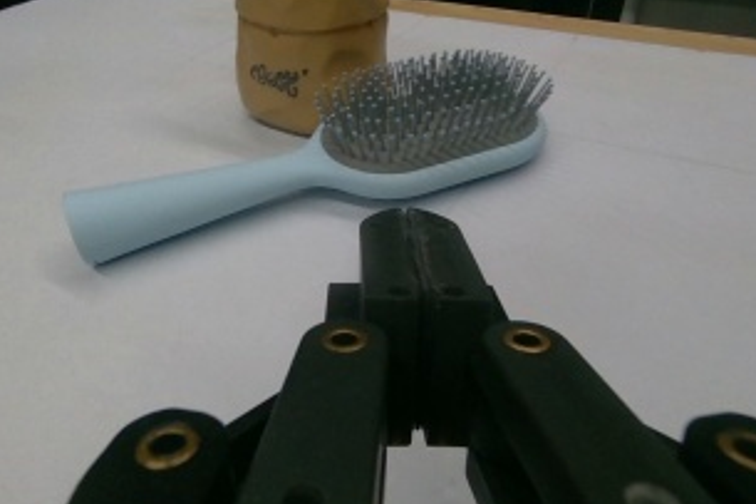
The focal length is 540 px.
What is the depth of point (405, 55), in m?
0.377
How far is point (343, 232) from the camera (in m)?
0.230
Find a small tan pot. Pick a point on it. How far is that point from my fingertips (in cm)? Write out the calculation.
Where the fingertips would meet: pixel (403, 272), depth ~ 11.2 cm
Small tan pot: pixel (313, 38), depth ~ 25.5 cm
Forward = object depth - fingertip depth = 25.5 - 11.2 = 14.3 cm
Right of the fingertips ~ -3.1 cm
Down from the fingertips ~ -10.2 cm
Total distance = sqrt(forward**2 + right**2 + down**2) = sqrt(14.3**2 + (-3.1)**2 + (-10.2)**2) = 17.8 cm
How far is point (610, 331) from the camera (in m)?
0.181
